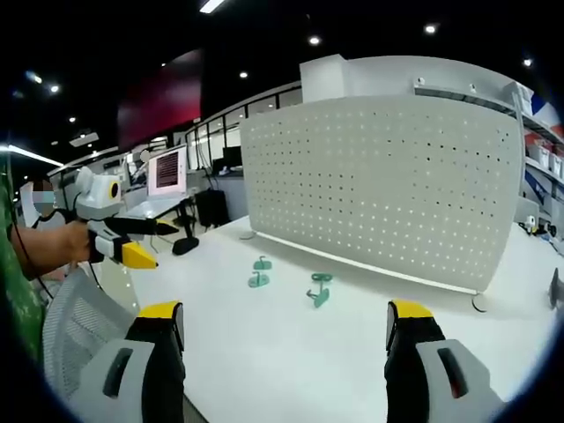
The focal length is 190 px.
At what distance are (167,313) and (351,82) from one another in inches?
123.65

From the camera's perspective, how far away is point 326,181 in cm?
39.6

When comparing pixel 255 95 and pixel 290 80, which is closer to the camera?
pixel 290 80

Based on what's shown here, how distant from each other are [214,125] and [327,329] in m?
5.84

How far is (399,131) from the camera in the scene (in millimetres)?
262

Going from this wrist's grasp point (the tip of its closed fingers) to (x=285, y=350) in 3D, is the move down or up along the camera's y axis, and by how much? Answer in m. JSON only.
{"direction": "down", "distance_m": 0.141}

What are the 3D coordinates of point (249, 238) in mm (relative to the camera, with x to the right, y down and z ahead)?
(-113, 66, 591)

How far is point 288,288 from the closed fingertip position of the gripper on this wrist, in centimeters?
25.0

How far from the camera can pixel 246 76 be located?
10.115 feet

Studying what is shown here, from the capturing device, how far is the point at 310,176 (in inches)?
16.46

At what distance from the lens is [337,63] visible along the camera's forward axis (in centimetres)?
194.2

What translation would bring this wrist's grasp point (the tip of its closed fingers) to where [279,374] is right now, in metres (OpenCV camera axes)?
(-0.018, 0.156, 0.059)

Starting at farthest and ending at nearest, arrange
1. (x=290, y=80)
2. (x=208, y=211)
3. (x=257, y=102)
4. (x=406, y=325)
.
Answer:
(x=257, y=102) → (x=290, y=80) → (x=208, y=211) → (x=406, y=325)

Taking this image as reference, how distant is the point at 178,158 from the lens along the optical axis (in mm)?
727

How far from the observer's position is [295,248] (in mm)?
514

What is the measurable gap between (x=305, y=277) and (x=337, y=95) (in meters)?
2.69

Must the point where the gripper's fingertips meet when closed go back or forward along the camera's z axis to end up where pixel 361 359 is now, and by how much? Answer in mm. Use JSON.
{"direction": "forward", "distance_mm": 64}

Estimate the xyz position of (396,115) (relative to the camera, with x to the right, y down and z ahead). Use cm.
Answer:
(20.0, -18.4, 25.4)

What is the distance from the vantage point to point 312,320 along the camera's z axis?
0.913 ft

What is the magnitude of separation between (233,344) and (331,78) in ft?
9.91

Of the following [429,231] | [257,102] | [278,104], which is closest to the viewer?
[429,231]

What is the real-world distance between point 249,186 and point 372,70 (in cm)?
281.5

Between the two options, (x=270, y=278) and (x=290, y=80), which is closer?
(x=270, y=278)

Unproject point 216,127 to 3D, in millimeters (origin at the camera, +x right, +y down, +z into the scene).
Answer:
(-2030, -2690, 4792)

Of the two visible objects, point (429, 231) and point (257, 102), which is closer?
point (429, 231)

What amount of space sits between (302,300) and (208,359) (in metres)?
0.20

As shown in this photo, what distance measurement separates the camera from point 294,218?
0.49m
